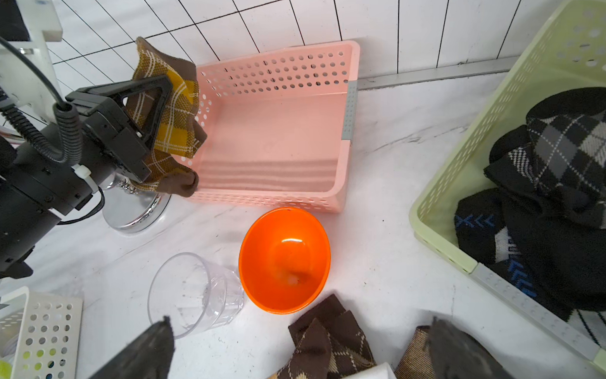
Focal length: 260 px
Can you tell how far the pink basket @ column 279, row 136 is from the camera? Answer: Roughly 43 centimeters.
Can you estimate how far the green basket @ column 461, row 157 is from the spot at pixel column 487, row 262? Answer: About 11 centimeters, straight-line.
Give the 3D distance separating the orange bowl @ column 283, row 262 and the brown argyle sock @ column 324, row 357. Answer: My estimate is 11 centimeters.
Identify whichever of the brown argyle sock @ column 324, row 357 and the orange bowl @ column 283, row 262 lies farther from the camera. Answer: The orange bowl is further away.
